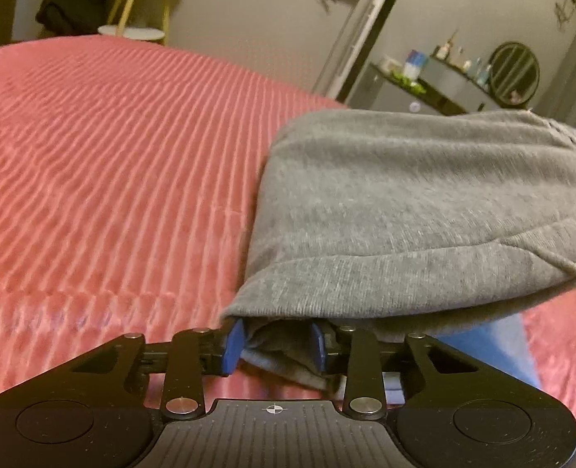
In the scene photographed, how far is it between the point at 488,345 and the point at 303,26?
5.823ft

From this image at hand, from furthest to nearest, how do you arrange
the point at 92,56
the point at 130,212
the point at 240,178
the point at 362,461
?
the point at 92,56
the point at 240,178
the point at 130,212
the point at 362,461

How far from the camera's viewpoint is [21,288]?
0.440 ft

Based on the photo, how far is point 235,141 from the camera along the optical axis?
0.344 metres

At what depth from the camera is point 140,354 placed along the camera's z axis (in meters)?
0.084

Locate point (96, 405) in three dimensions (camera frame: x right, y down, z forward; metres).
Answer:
(-0.043, 0.039, 0.054)

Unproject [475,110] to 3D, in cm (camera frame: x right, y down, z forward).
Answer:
(95.9, -64.0, 132.2)

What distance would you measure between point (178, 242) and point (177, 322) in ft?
0.207

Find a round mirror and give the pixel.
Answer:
(514, 73)

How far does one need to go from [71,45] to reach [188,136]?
1.285ft

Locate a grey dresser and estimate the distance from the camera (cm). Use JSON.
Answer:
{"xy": [438, 94], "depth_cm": 137.1}

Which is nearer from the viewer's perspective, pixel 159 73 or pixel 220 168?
pixel 220 168

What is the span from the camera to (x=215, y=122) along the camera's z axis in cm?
35.5

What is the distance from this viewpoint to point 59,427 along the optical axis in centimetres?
4.3

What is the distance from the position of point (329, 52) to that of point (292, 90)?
1.309 metres

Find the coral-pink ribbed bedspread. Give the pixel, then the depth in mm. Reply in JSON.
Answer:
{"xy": [84, 181], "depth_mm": 214}

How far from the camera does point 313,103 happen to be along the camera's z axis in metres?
0.540

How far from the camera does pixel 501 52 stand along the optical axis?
134.6 cm

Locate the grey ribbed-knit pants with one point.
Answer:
[418, 215]

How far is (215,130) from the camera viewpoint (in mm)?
342

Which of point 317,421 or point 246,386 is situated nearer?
point 317,421
